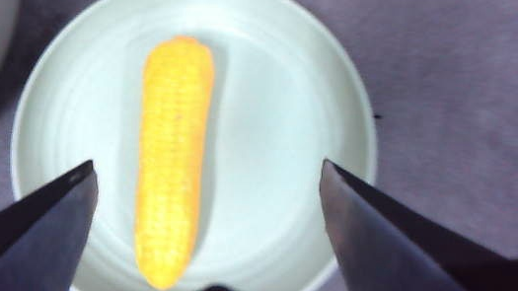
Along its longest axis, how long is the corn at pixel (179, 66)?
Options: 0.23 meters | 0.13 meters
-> 0.13 meters
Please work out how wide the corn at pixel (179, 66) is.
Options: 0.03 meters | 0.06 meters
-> 0.03 meters
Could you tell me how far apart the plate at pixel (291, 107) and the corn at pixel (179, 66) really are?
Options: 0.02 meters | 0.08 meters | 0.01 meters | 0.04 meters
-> 0.08 meters
